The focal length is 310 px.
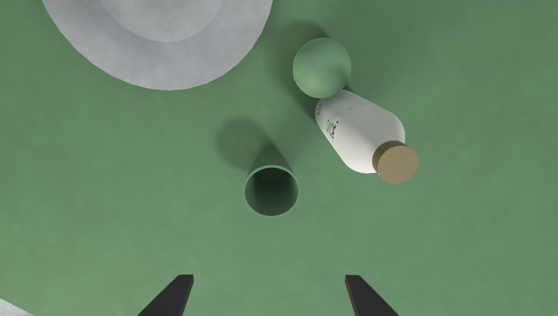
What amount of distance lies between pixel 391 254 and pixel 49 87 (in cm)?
53.1

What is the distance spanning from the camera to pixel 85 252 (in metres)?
0.46

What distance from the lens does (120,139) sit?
406 millimetres

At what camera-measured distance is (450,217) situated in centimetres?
47.1

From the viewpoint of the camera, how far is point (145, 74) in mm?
367

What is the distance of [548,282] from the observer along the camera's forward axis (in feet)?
1.72

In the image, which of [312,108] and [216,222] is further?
[216,222]

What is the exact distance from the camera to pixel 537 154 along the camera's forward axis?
442mm

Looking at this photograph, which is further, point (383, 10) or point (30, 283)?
point (30, 283)

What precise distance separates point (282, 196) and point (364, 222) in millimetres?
156

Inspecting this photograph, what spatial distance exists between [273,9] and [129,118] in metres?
0.23

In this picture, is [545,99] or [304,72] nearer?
[304,72]

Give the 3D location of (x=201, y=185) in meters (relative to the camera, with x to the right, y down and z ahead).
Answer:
(-0.109, 0.038, 0.433)

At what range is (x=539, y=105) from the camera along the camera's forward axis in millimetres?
417

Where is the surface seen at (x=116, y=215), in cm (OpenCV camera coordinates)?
(-23.4, 8.3, 44.3)

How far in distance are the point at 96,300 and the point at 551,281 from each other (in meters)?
0.76

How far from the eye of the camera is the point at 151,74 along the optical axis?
1.207 feet
